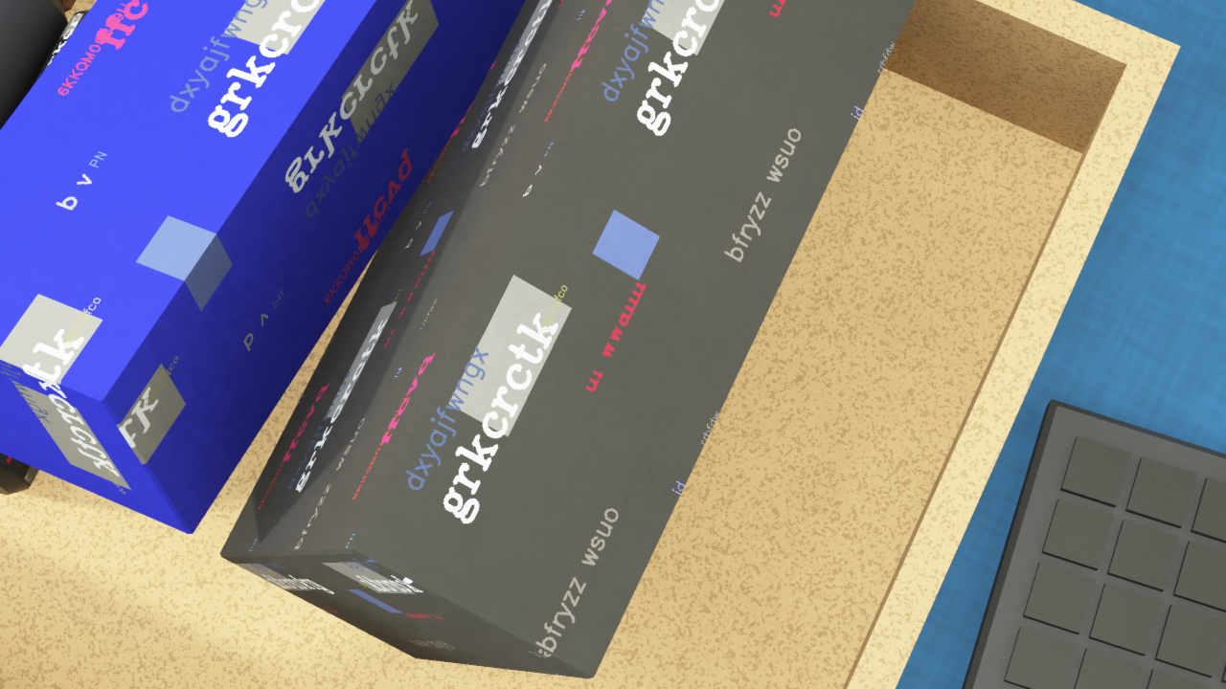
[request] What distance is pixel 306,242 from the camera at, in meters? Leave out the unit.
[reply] 0.656
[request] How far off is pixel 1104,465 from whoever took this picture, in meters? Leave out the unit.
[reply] 0.722
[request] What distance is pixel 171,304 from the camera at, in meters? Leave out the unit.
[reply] 0.609
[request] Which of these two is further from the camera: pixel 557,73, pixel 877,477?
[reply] pixel 877,477
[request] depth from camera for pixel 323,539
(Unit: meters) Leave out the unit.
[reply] 0.599
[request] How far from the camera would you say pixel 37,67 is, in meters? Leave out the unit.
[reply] 0.734
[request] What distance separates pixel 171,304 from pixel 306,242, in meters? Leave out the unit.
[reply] 0.056
